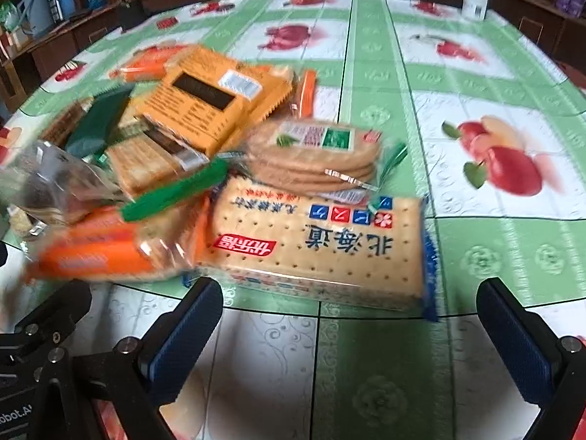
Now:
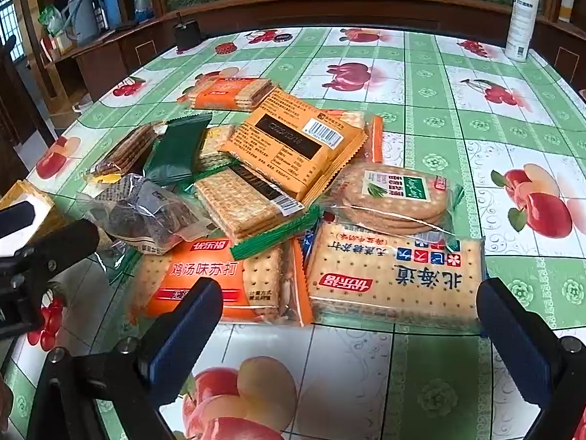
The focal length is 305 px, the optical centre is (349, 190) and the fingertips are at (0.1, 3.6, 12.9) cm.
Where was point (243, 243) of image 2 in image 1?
[135, 203]
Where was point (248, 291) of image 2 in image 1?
[140, 259]
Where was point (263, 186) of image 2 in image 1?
[171, 144]
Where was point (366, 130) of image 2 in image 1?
[294, 83]
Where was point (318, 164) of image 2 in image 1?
[231, 116]
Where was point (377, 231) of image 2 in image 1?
[283, 185]
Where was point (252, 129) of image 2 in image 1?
[167, 88]
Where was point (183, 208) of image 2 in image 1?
[88, 173]
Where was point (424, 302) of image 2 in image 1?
[340, 272]
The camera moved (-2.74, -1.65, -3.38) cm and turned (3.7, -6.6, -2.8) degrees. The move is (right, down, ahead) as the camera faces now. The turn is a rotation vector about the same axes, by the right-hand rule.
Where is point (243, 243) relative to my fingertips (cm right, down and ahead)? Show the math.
Match in image 1: (135, 203)
Lens distortion: too large to triangulate
Estimated depth ≈ 15.4 cm
Right of the camera ≈ -5.7 cm
Down from the camera ≈ 2.8 cm
From the fingertips = (right, down, depth) - fingertips = (-5.7, 2.8, 15.4) - (0.1, 3.6, 12.9) = (-5.8, -0.8, 2.5) cm
Would the fingertips close on that exact spot? no
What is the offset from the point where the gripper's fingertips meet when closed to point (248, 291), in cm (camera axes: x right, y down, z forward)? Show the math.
Match in image 1: (140, 259)
Lens distortion: too large to triangulate
Estimated depth ≈ 15.1 cm
Right of the camera ≈ -5.4 cm
Down from the camera ≈ 5.4 cm
From the fingertips = (right, down, depth) - fingertips = (-5.4, 5.4, 15.1) - (0.1, 3.6, 12.9) = (-5.5, 1.8, 2.2) cm
Would the fingertips close on that exact spot? no
